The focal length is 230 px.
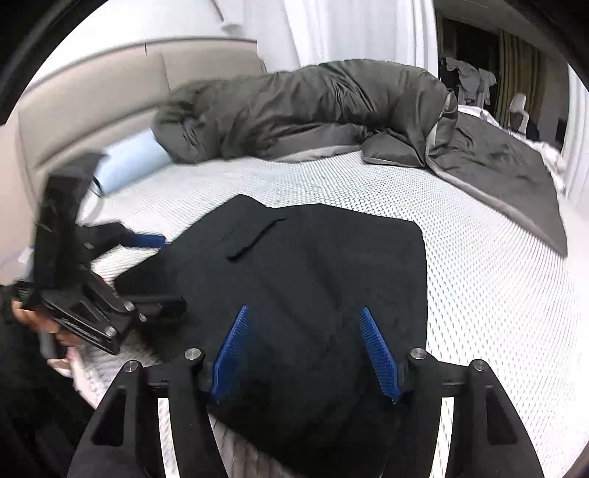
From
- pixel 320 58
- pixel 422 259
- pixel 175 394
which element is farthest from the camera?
pixel 320 58

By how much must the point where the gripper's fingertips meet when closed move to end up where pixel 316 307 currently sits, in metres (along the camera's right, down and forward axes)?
(0.013, 0.015, 0.065)

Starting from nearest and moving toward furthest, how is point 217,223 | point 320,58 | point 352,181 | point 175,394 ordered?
point 175,394
point 217,223
point 352,181
point 320,58

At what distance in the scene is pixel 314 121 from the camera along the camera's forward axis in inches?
25.62

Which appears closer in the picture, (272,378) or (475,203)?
(272,378)

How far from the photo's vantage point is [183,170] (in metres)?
0.647

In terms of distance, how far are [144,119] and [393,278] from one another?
141.1 cm

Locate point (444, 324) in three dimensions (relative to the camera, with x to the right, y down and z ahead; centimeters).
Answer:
(13.8, 7.2, 17.6)

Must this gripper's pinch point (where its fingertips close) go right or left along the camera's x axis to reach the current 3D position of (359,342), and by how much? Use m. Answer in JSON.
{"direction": "right", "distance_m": 0.046}

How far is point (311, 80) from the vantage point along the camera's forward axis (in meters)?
0.603

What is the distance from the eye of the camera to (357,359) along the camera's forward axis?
153 mm

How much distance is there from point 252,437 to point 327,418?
0.055 m

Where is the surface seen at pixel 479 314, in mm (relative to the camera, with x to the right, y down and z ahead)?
(190, 69, 175)

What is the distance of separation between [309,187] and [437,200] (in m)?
0.272

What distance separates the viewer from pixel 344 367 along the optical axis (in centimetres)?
15.0

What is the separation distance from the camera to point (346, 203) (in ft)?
1.272

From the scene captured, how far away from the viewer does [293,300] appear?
0.663ft

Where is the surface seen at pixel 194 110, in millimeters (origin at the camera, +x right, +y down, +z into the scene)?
(-441, -576, 722)

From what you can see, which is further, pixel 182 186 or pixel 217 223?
pixel 182 186

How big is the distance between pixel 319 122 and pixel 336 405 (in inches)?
29.47

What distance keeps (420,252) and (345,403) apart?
193mm

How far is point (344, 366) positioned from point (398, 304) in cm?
8.0

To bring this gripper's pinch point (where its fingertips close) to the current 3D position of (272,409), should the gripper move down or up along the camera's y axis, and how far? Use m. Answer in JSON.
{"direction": "down", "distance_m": 0.076}

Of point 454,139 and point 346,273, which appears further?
point 454,139

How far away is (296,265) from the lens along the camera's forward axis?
237 mm

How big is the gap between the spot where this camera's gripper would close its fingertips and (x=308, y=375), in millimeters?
60

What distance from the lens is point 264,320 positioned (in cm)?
18.7
